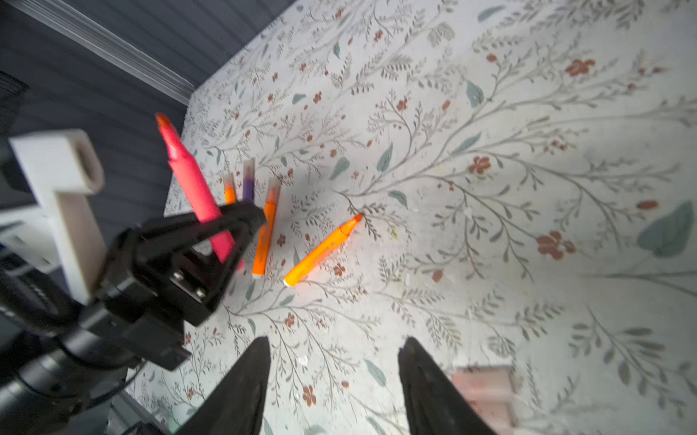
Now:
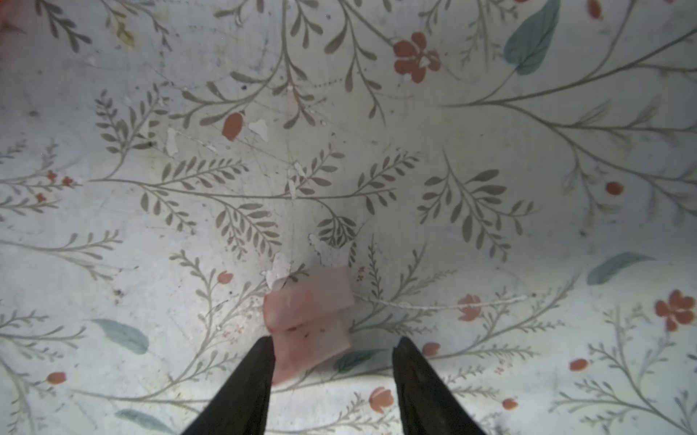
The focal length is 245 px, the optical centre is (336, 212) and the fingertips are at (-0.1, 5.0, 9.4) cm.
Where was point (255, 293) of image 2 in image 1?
[446, 370]
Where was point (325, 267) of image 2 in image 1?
[492, 369]
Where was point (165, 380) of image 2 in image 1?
[391, 406]
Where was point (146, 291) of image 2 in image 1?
[388, 351]
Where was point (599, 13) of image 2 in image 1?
out of view
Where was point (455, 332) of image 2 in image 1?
out of view
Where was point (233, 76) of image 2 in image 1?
[439, 252]
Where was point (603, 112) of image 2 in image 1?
out of view
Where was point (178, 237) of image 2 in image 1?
[406, 327]
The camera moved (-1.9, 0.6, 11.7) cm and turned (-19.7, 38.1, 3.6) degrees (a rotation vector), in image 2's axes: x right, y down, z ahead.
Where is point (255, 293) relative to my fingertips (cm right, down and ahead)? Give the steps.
Same point in image 1: (446, 370)
Lens distortion: small, but non-square pixels can throw off triangulation
Depth by eye ≈ 10.8 cm
Right of the camera ≈ -3.6 cm
Down from the camera ≈ 3.4 cm
From the fingertips = (right, down, depth) − fingertips = (-3.6, 3.4, 10.8) − (-0.1, 5.0, 9.4) = (-3.5, -1.6, 1.4) cm
Is that point where the fingertips would close? no
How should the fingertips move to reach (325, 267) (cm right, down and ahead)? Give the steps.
Same point in image 1: (492, 369)
Lens distortion: small, but non-square pixels can throw off triangulation
Depth by eye ≈ 10.7 cm
Right of the camera = (x − centre x) × depth / focal length = (325 − 336) × 10.7 / 245 = -0.5 cm
Down from the camera = (y − centre y) × depth / focal length = (267 − 212) × 10.7 / 245 = 2.4 cm
From the fingertips = (right, down, depth) − fingertips = (-0.5, 2.4, 10.7) − (-0.1, 5.0, 9.4) = (-0.4, -2.6, 1.3) cm
Is that point where the fingertips would close? no
